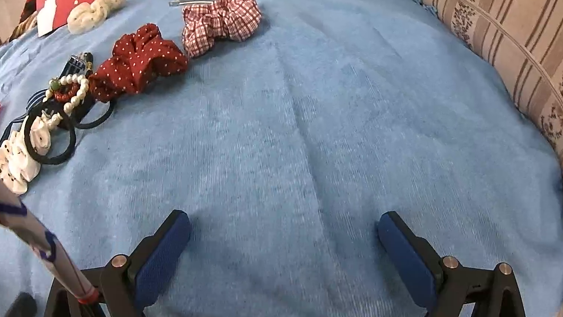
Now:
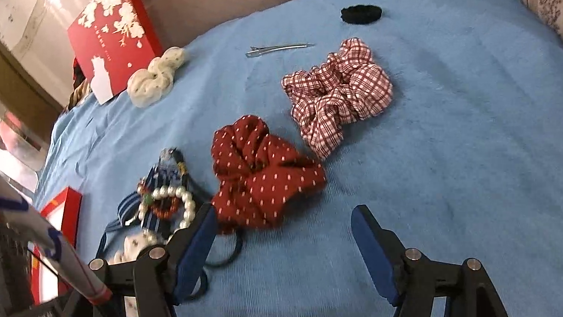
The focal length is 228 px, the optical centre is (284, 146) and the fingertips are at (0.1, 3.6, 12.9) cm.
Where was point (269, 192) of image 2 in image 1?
[142, 58]
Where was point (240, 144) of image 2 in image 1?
[136, 39]
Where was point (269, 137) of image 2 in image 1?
[158, 37]
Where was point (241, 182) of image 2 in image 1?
[127, 59]
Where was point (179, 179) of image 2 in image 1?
[84, 72]
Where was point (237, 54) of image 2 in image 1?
[162, 3]
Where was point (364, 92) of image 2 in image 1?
[236, 15]
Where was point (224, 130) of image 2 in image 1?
[128, 34]
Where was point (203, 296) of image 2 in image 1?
[69, 157]
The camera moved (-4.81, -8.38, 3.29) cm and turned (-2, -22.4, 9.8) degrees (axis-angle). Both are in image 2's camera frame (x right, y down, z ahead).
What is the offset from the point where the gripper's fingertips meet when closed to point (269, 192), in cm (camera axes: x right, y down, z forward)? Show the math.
In image 1: (142, 58)
Lens distortion: too large to triangulate
Depth by eye ≈ 13.4 cm
Right of the camera = (x - centre x) × depth / focal length = (269 - 284) × 13.4 / 228 = -0.9 cm
Down from the camera = (y - centre y) × depth / focal length = (192 - 146) × 13.4 / 228 = 2.7 cm
Offset = (right, down, depth) - fingertips = (-0.9, 2.7, 13.4) - (0.1, 3.6, 12.9) = (-1.0, -0.9, 0.5) cm
Between the fingers? maybe
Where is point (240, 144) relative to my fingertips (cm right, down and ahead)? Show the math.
In image 1: (136, 39)
Lens distortion: too large to triangulate
Depth by eye ≈ 16.4 cm
Right of the camera = (x - centre x) × depth / focal length = (240 - 284) × 16.4 / 228 = -3.2 cm
Down from the camera = (y - centre y) × depth / focal length = (144 - 146) × 16.4 / 228 = -0.1 cm
Offset = (right, down, depth) - fingertips = (-3.2, -0.1, 16.4) - (0.1, 3.6, 12.9) = (-3.3, -3.7, 3.5) cm
Between the fingers? no
